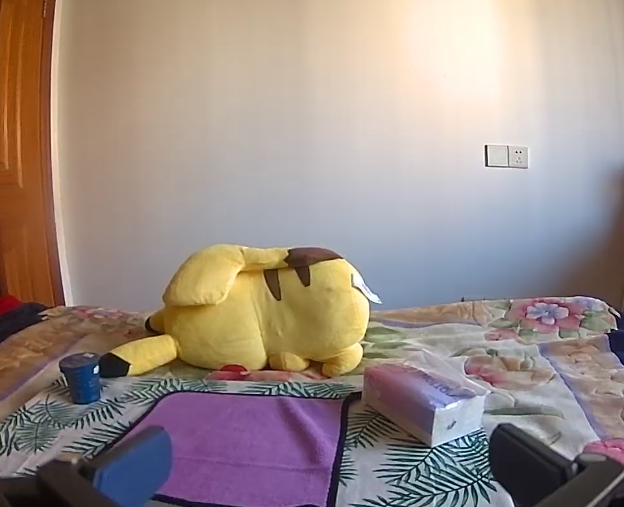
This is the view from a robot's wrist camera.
The z-distance from the camera to the point at [477, 207] is 1.72m.
In this photo, of the point at [417, 345] and the point at [359, 127], the more distant one is the point at [359, 127].
The range from the camera to the point at [47, 272] is 1.87m.
The camera is separated from the point at [530, 105] by 1.63m.
In this image, the depth of the point at [104, 274] is roughly 1.98m.
Relative to the camera, the point at [276, 187] sits at a depth of 1.82m.
